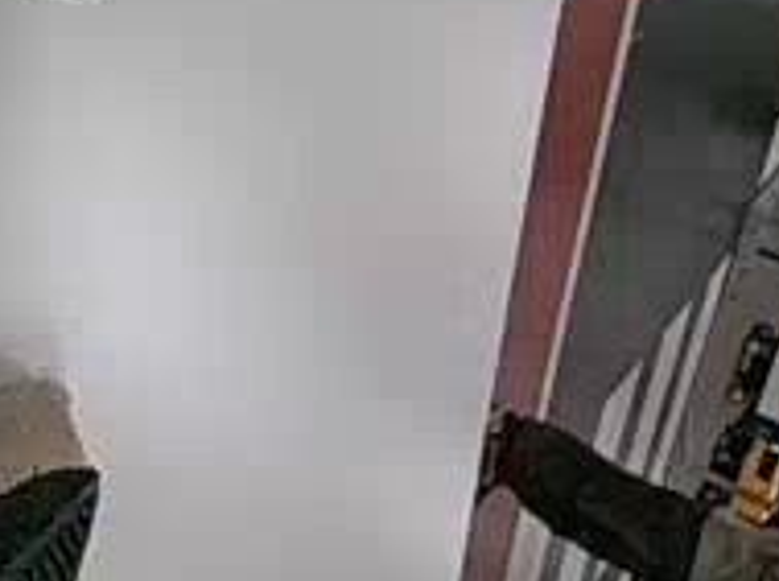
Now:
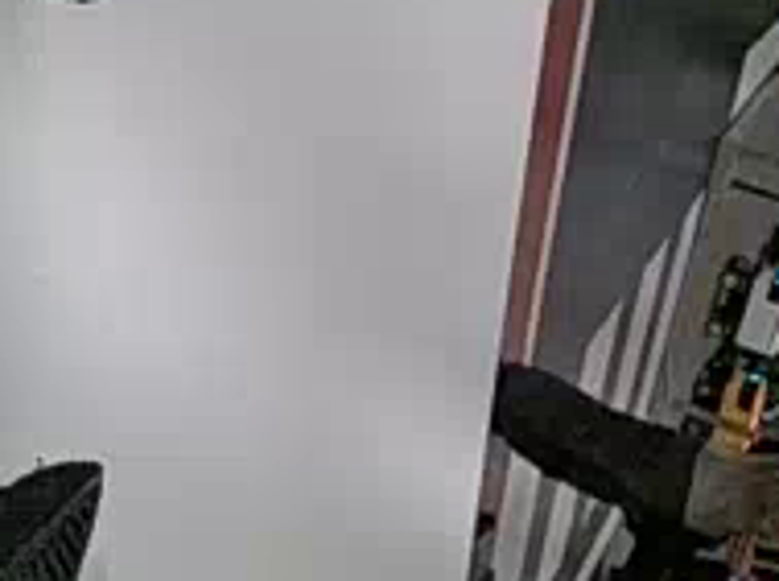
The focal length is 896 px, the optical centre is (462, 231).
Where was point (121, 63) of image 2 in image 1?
[149, 148]
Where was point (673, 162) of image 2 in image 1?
[700, 226]
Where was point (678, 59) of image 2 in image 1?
[709, 122]
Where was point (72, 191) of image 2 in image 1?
[102, 251]
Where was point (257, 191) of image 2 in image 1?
[260, 253]
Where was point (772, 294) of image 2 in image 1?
out of view
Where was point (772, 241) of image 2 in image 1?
out of view
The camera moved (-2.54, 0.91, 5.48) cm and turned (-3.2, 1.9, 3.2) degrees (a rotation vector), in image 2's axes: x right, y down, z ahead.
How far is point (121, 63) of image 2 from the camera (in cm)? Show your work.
In image 1: (149, 148)
Lens distortion: small
Corrected for the turn = (149, 148) rotated by (3.2, -1.9, -3.2) degrees = (108, 115)
Shift in y = 115 − 63 = 52 px
Pixels from centre = 115 − 231 = -116 px
Depth = (focal length × move down − pixels from centre × move ahead) / shift = (896 × 0.91 − (-116) × 5.48) / 52 = (815.36 − (-635.68)) / 52 = 1451.04 / 52 = 27.9 cm
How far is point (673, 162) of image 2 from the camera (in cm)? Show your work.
In image 1: (700, 226)
Lens distortion: small
Corrected for the turn = (700, 226) rotated by (3.2, -1.9, -3.2) degrees = (667, 164)
Shift in x = 667 − 673 = -6 px, too small to triangulate
Depth ≈ 512.8 cm
